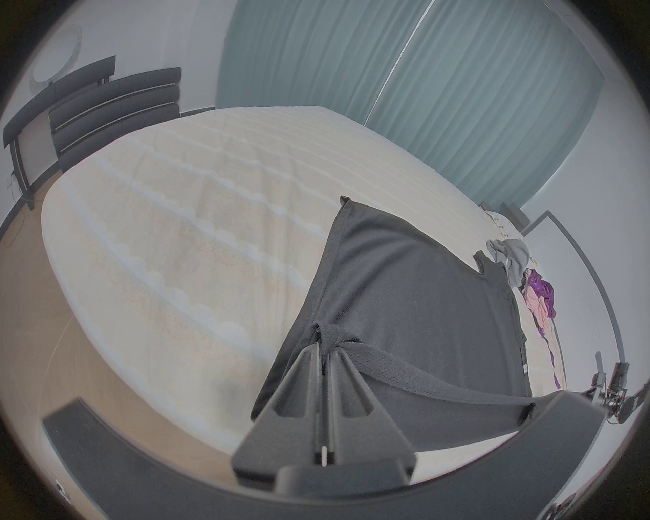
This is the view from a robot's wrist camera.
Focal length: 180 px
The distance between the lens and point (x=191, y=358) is 10.3 cm.
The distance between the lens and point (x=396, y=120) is 112.5 cm.
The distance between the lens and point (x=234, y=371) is 11.1 cm.
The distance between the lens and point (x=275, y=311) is 14.9 cm.
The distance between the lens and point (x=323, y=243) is 21.5 cm.
